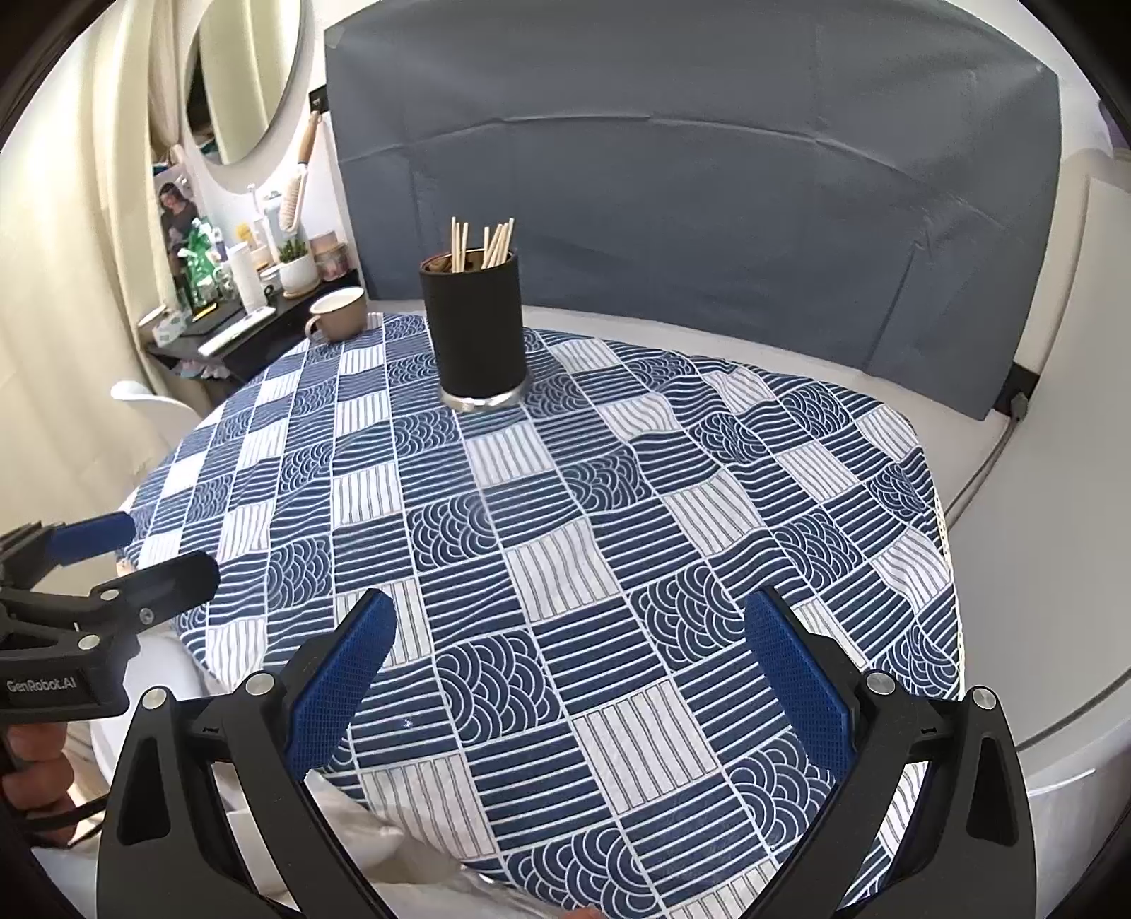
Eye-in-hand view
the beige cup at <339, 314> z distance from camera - 0.62 m
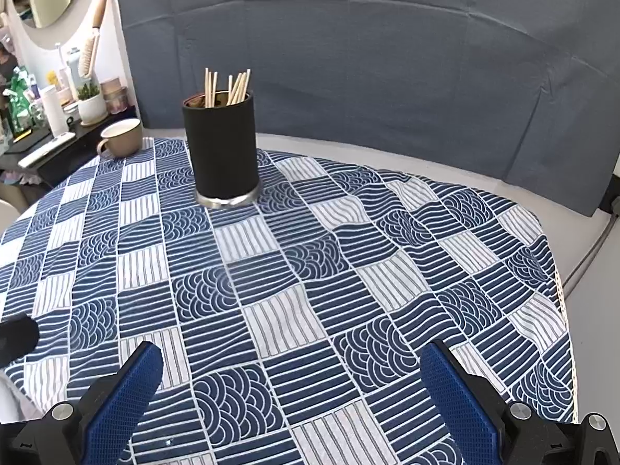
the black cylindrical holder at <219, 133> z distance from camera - 0.42 m
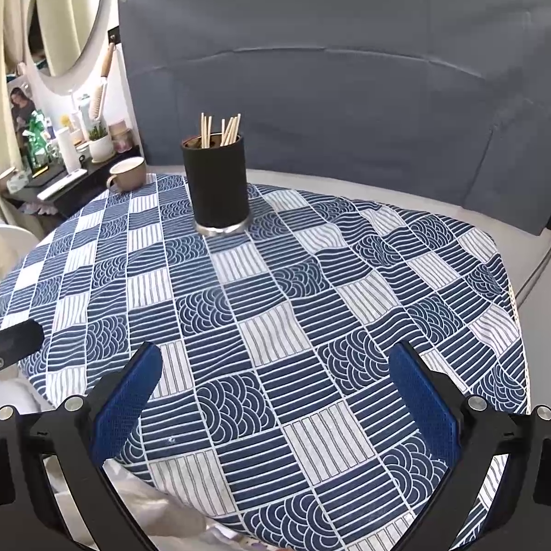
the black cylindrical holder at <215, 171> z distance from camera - 0.43 m
